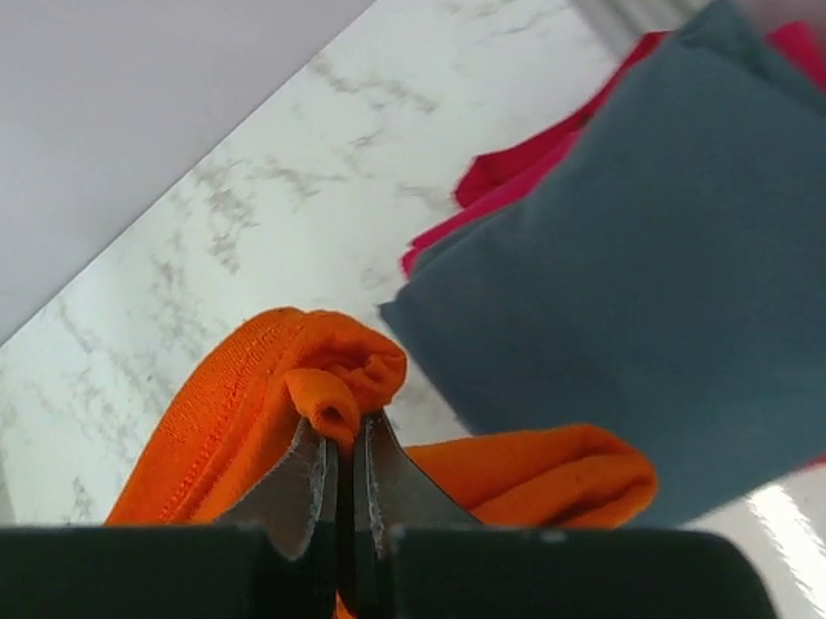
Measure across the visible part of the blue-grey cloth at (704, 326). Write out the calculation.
Real size ≈ 19.1 cm
Opposite edges: (560, 164), (819, 455)
Size in the image = √((819 − 560)² + (455 − 164)²) = 390 px
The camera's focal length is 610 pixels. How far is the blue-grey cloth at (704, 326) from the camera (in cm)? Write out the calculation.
Depth = focal length × real size ÷ size in the image = 610 × 19.1 ÷ 390 = 29.9 cm
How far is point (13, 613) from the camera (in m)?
0.031
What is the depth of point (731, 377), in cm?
27.3
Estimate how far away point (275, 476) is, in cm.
9.5
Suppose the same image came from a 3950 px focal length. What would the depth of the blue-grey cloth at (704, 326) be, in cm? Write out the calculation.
Depth = focal length × real size ÷ size in the image = 3950 × 19.1 ÷ 390 = 193.4 cm
